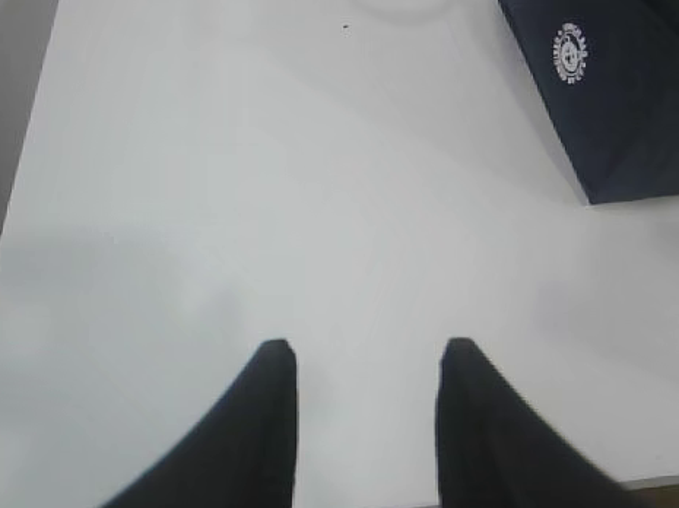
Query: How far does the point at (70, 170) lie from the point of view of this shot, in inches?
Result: 14.8 in
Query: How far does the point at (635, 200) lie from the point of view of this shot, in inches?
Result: 12.8 in
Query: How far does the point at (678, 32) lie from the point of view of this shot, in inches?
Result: 9.7 in
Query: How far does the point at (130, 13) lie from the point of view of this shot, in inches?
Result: 17.8 in
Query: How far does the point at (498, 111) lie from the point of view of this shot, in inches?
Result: 14.8 in
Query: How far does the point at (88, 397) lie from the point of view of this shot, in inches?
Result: 11.9 in
